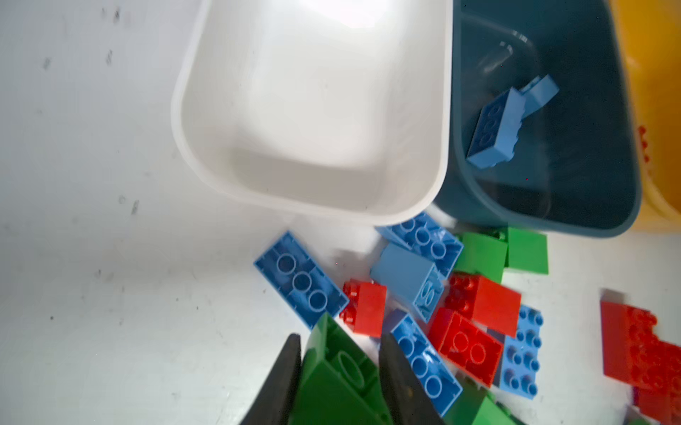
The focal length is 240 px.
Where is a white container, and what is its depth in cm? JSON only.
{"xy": [310, 98], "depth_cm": 21.3}
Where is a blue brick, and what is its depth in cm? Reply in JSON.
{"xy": [310, 293], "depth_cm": 16.9}
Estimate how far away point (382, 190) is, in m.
0.208
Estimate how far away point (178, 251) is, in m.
0.172
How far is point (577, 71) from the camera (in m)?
0.236
